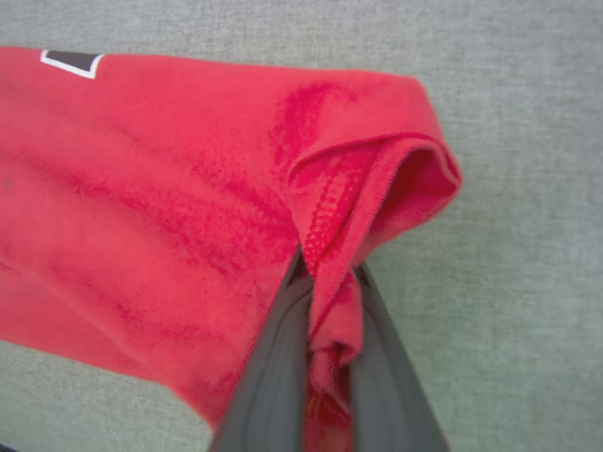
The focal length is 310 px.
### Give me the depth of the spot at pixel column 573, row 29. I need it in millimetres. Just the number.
95

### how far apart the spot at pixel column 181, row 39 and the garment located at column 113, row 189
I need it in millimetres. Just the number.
68

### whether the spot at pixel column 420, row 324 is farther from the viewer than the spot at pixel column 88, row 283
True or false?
false

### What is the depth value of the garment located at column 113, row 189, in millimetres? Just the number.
132

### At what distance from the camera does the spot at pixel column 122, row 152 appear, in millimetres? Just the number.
129

